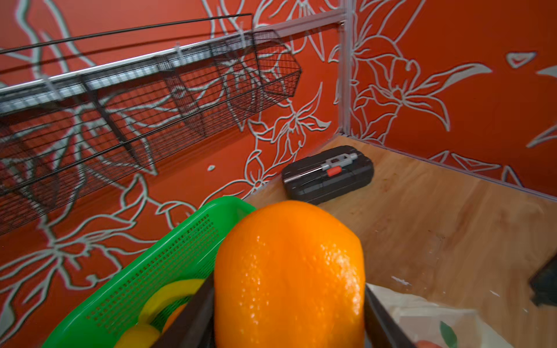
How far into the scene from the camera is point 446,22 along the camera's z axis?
19.27 inches

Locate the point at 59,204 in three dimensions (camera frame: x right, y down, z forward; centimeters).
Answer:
(-40.8, 6.3, 35.6)

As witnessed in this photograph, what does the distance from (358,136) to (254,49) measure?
56.8 centimetres

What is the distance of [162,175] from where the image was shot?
1.513ft

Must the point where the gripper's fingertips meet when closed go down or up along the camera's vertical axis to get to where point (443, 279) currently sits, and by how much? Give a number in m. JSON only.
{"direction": "down", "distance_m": 0.138}

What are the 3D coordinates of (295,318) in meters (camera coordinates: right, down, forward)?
(0.004, 0.047, 0.065)

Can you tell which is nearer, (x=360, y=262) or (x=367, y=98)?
(x=360, y=262)

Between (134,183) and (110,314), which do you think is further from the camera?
(134,183)

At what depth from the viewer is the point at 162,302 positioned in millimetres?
376

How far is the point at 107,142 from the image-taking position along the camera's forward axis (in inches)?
14.74

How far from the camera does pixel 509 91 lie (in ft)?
1.52

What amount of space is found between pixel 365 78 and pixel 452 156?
1.211 ft

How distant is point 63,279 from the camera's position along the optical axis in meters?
0.40

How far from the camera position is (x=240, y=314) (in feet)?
0.21

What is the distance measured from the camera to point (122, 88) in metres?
0.36

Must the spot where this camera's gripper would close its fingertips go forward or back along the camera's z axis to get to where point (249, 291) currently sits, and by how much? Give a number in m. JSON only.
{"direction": "back", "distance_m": 0.026}

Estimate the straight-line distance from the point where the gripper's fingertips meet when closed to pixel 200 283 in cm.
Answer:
37.4

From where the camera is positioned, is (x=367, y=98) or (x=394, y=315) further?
(x=367, y=98)

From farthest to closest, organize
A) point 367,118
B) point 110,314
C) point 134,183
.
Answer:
1. point 367,118
2. point 134,183
3. point 110,314

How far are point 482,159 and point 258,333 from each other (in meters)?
0.77

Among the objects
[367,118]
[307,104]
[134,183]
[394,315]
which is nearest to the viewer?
[394,315]

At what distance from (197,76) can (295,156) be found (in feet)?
1.37

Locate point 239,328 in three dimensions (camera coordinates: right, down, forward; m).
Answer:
(-0.014, 0.049, 0.064)

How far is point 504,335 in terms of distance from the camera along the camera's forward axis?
0.28 metres

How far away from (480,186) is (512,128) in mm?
159

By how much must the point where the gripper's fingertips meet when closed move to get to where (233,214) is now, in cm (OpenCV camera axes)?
(-12.2, 5.6, 38.4)

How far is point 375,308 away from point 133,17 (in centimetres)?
49.2
